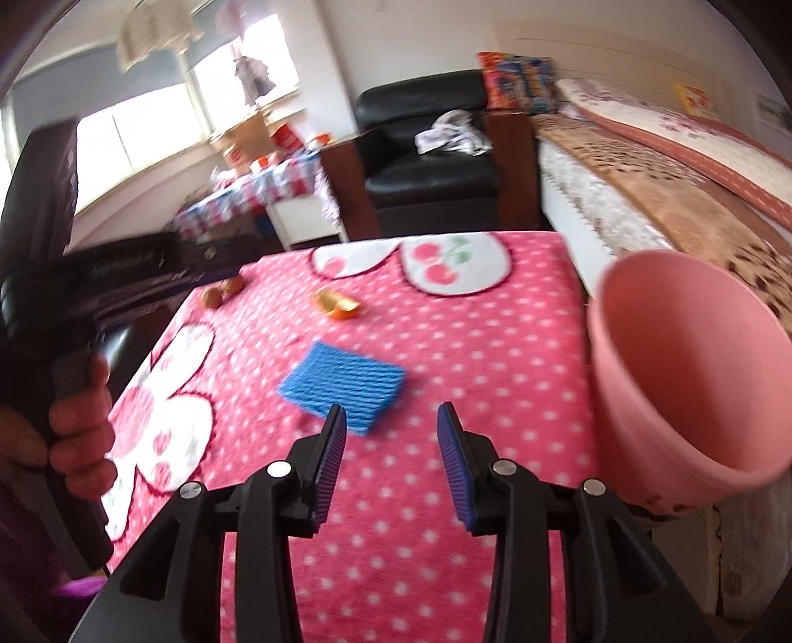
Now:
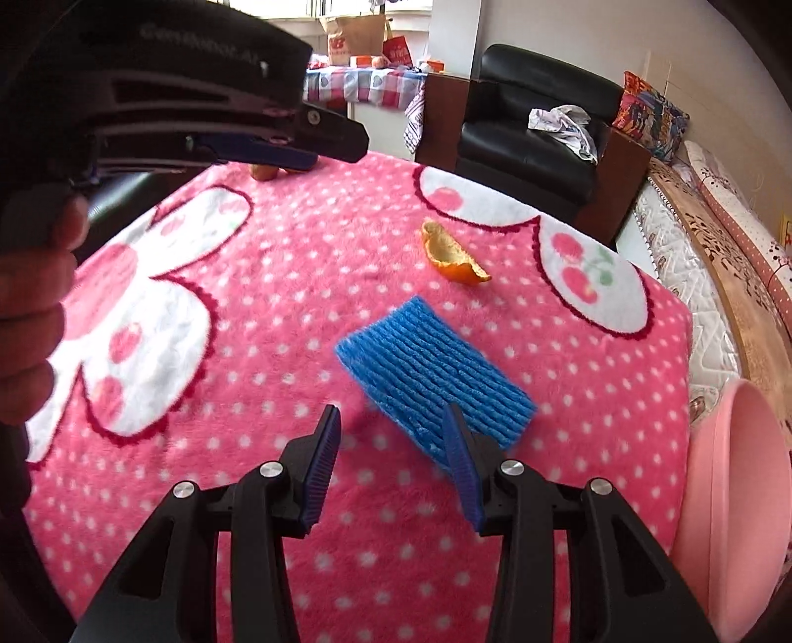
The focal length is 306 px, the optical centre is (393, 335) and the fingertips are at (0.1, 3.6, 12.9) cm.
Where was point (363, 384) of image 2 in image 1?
[296, 401]
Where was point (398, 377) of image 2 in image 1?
[312, 389]
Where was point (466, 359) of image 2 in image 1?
[353, 363]
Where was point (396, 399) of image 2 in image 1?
[313, 401]
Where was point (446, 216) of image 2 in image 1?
[335, 279]
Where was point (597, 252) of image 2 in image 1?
[453, 242]
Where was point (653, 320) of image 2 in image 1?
[515, 263]
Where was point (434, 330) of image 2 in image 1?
[330, 356]
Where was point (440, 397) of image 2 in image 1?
[338, 389]
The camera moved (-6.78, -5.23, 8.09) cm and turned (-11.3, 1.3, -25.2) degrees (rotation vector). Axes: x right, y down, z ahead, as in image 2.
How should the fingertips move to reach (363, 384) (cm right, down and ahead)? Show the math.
Match in image 1: (296, 401)
Lens distortion: small
With the camera's turn undone = (296, 401) rotated by (11.3, -1.3, 25.2) degrees = (284, 293)
Disparity in y = 293 − 384 = -91 px
Pixels from centre = 293 − 335 = -42 px
Depth = (focal length × move down − pixels from centre × move ahead) / disparity = (306 × (-5.23) − (-42) × 8.09) / (-91) = (-1600.38 − (-339.78)) / (-91) = -1260.6 / (-91) = 13.9 cm
Right of the camera = (x − centre x) × depth / focal length = (363 − 393) × 13.9 / 306 = -1.4 cm
Down from the camera = (y − centre y) × depth / focal length = (384 − 335) × 13.9 / 306 = 2.2 cm
From the fingertips = (right, down, depth) − fingertips = (-1.4, 2.2, 13.9) − (0.1, 3.6, 12.9) = (-1.5, -1.4, 1.0) cm
Between the fingers? maybe
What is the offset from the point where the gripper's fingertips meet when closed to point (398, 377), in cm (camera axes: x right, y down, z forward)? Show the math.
Match in image 1: (312, 389)
Lens distortion: small
With the camera's turn undone = (312, 389) rotated by (11.3, -1.3, 25.2) degrees = (303, 289)
Disparity in x = 303 − 398 = -95 px
Pixels from centre = 303 − 393 = -90 px
Depth = (focal length × move right − pixels from centre × move ahead) / disparity = (306 × (-6.78) − (-90) × 8.09) / (-95) = (-2074.68 − (-728.1)) / (-95) = -1346.58 / (-95) = 14.2 cm
Right of the camera = (x − centre x) × depth / focal length = (398 − 393) × 14.2 / 306 = 0.2 cm
Down from the camera = (y − centre y) × depth / focal length = (377 − 335) × 14.2 / 306 = 1.9 cm
From the fingertips = (right, down, depth) − fingertips = (0.2, 1.9, 14.2) − (0.1, 3.6, 12.9) = (0.1, -1.7, 1.3) cm
Between the fingers? no
